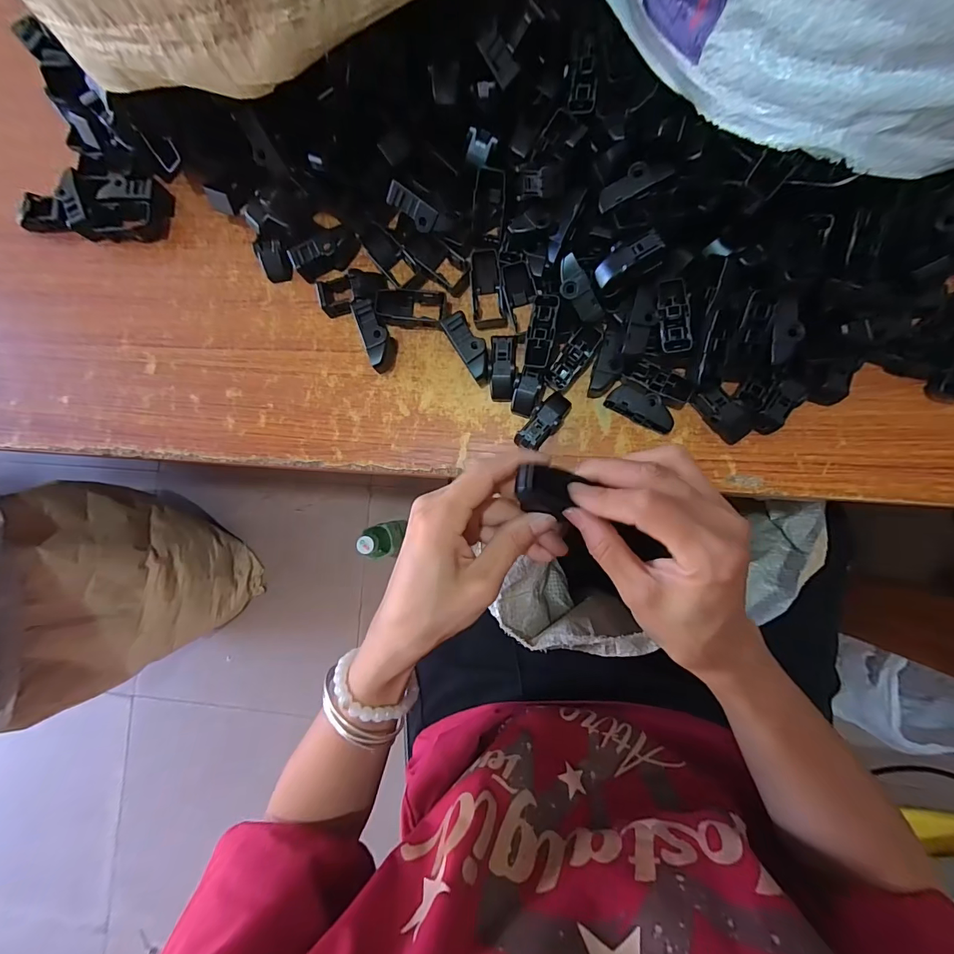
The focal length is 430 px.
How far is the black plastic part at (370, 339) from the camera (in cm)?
31.5
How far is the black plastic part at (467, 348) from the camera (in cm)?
30.9
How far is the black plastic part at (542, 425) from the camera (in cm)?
30.2
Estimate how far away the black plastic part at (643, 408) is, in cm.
29.5
